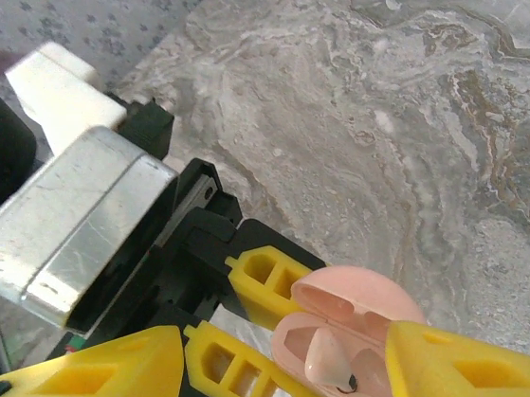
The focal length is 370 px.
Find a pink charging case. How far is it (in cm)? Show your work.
Pixel: (356, 302)
Edge pixels: (326, 396), (376, 273)
Size in pixels = √((376 − 326)² + (396 − 273)²) = 133 px
Real size ≈ 4.2 cm
Depth = focal length × real size ÷ size in pixels = 370 × 4.2 ÷ 133 = 11.7 cm
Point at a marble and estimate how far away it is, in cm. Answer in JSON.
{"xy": [387, 116], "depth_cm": 37.0}
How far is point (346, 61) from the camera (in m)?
0.430
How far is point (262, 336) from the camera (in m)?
0.311
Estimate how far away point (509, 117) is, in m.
0.320
